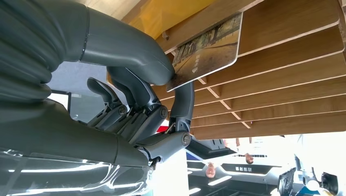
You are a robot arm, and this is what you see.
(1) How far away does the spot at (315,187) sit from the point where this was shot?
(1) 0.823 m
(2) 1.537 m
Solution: 2
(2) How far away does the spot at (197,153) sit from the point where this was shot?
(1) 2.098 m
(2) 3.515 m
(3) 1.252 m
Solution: 3
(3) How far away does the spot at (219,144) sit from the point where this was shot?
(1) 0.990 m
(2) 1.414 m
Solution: 2
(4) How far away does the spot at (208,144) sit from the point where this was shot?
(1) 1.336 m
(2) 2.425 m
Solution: 1
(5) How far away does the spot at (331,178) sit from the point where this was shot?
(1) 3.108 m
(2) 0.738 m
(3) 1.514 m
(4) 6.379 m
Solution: 3
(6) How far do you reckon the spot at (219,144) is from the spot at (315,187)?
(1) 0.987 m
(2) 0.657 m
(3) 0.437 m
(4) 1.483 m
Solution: 1
